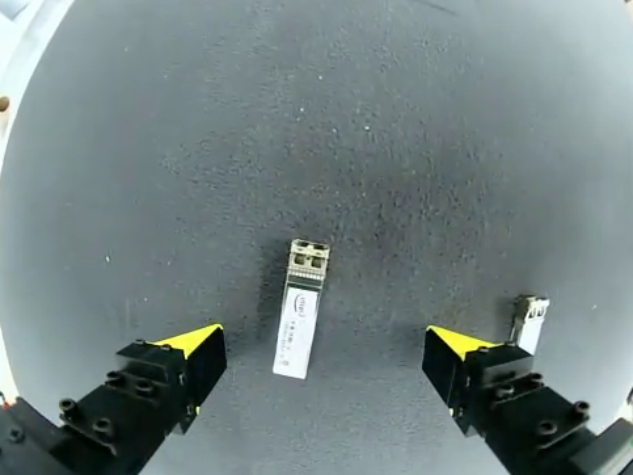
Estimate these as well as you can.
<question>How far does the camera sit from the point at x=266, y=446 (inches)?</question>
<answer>Approximately 4 in.</answer>
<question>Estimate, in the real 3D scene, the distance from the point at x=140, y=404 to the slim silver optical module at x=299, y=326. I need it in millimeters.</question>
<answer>About 65 mm.</answer>
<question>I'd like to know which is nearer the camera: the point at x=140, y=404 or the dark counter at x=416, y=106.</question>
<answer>The point at x=140, y=404 is closer.</answer>
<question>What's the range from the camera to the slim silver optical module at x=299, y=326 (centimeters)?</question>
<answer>It's roughly 10 cm from the lens.</answer>
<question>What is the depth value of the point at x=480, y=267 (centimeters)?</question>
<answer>The depth is 11 cm.</answer>
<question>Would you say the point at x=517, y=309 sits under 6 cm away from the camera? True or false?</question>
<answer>False</answer>
